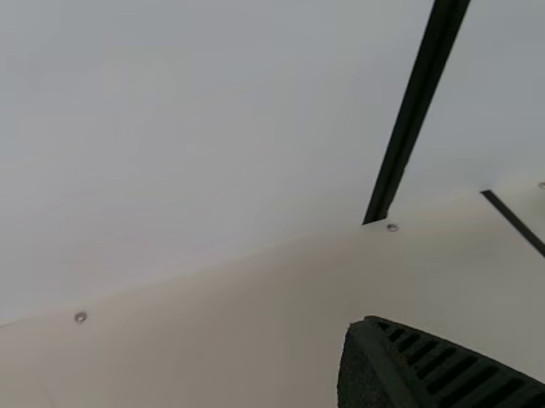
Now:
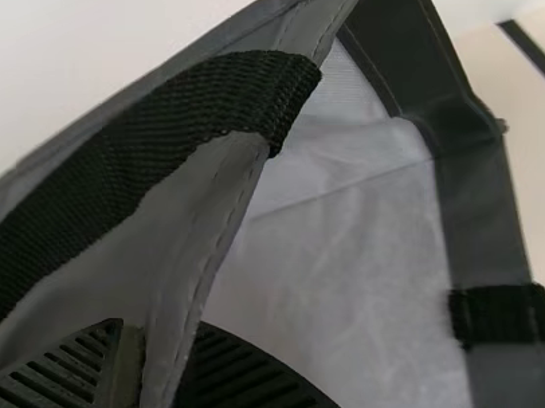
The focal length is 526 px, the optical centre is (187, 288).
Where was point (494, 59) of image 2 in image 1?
[483, 217]
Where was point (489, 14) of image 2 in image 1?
[476, 186]
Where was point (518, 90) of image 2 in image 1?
[502, 239]
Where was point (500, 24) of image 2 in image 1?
[483, 193]
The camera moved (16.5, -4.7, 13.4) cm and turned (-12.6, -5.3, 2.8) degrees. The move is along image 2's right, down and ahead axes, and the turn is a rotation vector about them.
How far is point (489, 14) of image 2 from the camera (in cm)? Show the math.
Match in image 1: (476, 186)
Lens distortion: small
Without the rotation = (476, 186) rotated by (12.6, 5.3, -2.8) degrees = (560, 30)
Parallax in x = 560 − 489 = 71 px
Pixels from centre = 560 − 187 = 373 px
Depth = (focal length × move right − pixels from centre × move ahead) / parallax = (526 × 16.5 − 373 × 13.4) / 71 = (8679 − 4998.2) / 71 = 3680.8 / 71 = 51.8 cm
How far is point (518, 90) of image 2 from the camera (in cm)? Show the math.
Match in image 1: (502, 239)
Lens distortion: small
Without the rotation = (502, 239) rotated by (12.6, 5.3, -2.8) degrees = (585, 92)
Parallax in x = 585 − 518 = 67 px
Pixels from centre = 585 − 187 = 398 px
Depth = (focal length × move right − pixels from centre × move ahead) / parallax = (526 × 16.5 − 398 × 13.4) / 67 = (8679 − 5333.2) / 67 = 3345.8 / 67 = 49.9 cm
